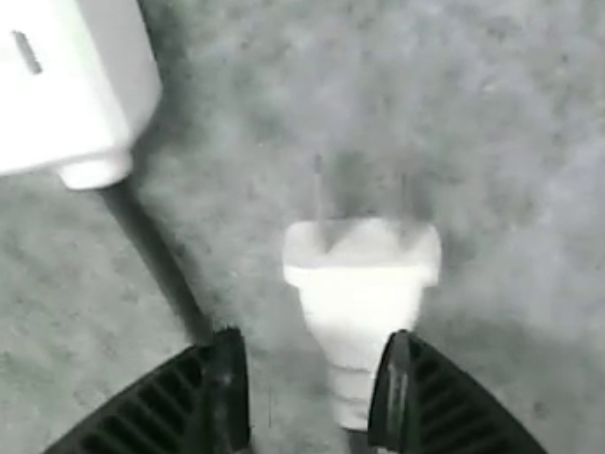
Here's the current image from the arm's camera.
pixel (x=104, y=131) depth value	115mm
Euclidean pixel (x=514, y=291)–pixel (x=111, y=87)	76mm
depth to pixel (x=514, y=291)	139mm
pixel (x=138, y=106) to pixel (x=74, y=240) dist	39mm
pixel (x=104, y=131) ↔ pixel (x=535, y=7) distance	64mm
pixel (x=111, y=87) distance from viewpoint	113mm
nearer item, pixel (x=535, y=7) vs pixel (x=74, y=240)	Pixel (x=535, y=7)
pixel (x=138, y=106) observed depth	120mm
